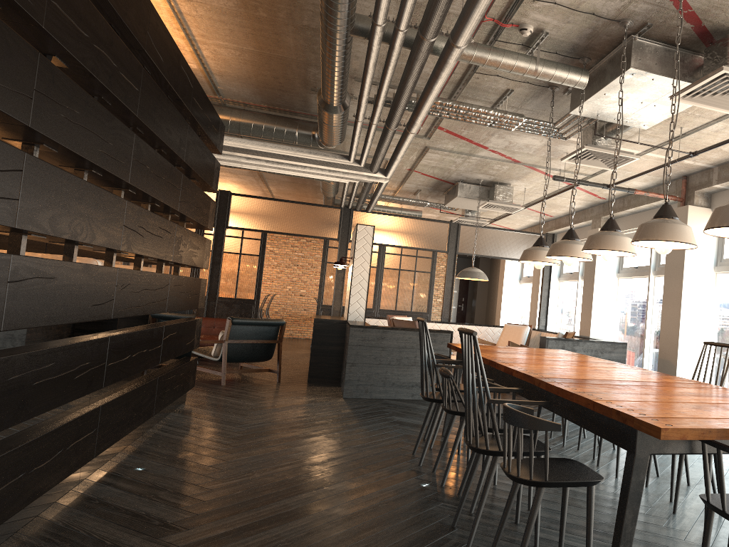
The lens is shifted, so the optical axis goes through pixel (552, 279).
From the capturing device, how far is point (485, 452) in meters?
2.84

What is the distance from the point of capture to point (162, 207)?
4356 mm

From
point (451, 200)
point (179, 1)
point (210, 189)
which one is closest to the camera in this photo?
point (179, 1)

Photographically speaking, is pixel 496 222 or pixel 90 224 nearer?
pixel 90 224

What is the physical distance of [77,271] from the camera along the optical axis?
2805 mm

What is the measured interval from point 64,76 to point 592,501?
283cm

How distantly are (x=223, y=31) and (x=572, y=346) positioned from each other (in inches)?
197

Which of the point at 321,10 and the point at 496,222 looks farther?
the point at 496,222

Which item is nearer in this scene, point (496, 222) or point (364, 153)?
point (364, 153)

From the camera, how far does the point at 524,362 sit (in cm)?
403

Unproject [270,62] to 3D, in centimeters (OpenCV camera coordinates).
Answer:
(-244, -188, 512)

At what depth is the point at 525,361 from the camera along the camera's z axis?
4144mm

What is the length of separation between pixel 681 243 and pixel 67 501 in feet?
11.3

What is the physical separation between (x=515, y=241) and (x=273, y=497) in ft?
28.9

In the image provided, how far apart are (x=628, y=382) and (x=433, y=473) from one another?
1.56 meters

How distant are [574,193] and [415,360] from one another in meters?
4.04

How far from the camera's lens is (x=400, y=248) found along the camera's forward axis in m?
12.0

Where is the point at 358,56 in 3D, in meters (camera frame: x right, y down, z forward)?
(-1.59, -1.82, 4.84)

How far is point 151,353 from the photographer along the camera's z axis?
4.20 meters

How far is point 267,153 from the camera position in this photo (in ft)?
22.8

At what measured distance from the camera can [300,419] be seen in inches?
212

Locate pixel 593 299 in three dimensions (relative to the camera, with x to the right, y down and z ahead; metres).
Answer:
(0.71, 0.34, 10.20)

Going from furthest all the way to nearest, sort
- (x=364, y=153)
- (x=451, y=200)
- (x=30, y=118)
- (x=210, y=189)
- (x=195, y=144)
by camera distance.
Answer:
(x=451, y=200), (x=364, y=153), (x=210, y=189), (x=195, y=144), (x=30, y=118)
